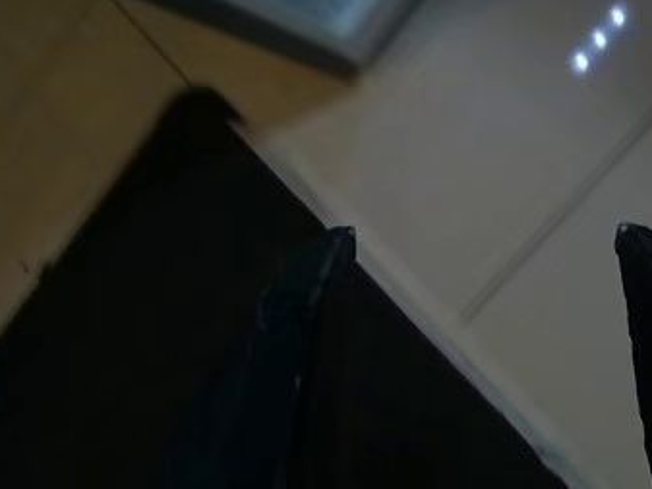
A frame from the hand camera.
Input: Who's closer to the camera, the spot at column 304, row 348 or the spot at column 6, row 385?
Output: Going with the spot at column 304, row 348.
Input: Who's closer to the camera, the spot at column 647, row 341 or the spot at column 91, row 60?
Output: Going with the spot at column 647, row 341.
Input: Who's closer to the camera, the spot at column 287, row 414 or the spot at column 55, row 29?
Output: Going with the spot at column 287, row 414.
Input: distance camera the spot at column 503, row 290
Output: The camera is 0.666 m from the spot at column 503, row 290.
